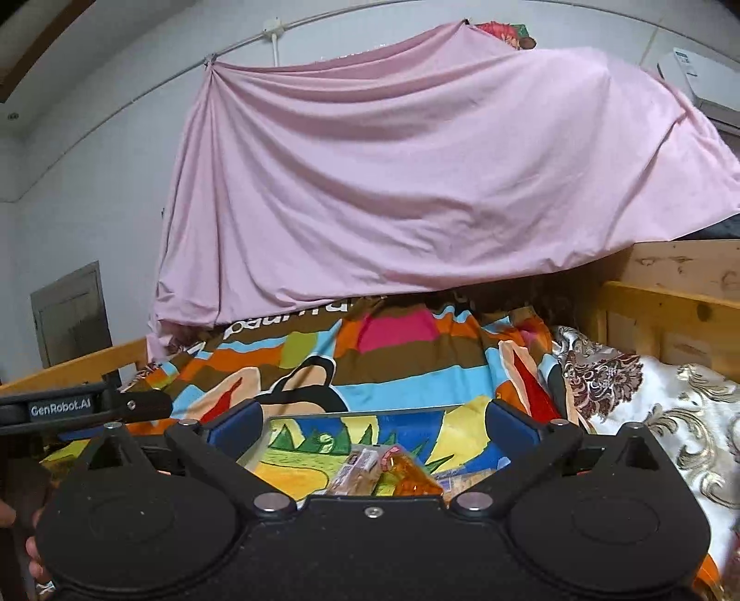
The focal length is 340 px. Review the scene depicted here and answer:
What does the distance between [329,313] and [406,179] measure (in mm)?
317

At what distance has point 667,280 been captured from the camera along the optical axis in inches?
15.02

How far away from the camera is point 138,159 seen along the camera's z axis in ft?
3.62

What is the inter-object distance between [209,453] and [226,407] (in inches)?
20.67

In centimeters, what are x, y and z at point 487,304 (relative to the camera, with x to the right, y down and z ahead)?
(23.5, -2.9, 69.1)

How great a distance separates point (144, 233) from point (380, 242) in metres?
1.06

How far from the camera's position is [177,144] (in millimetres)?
1064

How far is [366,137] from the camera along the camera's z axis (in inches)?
28.57

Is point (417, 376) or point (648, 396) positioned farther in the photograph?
point (417, 376)

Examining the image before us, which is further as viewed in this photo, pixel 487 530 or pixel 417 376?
pixel 417 376

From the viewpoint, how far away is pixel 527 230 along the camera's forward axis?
574 mm

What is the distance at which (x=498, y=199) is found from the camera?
57.2 cm

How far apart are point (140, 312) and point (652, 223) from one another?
1.65 metres

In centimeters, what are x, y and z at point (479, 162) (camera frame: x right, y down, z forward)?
(20.1, -29.7, 58.9)

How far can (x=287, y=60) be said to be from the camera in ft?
3.21

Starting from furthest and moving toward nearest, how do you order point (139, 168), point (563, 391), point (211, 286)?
1. point (139, 168)
2. point (211, 286)
3. point (563, 391)

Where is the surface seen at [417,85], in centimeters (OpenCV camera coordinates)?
(9.8, -52.6, 64.9)

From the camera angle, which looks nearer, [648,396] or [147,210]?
[648,396]

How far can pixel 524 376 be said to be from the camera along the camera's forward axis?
51.1cm

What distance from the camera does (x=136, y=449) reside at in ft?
0.21

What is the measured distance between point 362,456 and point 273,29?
1.44m

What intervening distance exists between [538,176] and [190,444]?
650mm

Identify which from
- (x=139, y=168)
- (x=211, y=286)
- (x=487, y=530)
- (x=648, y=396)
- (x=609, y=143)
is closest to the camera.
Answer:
(x=487, y=530)
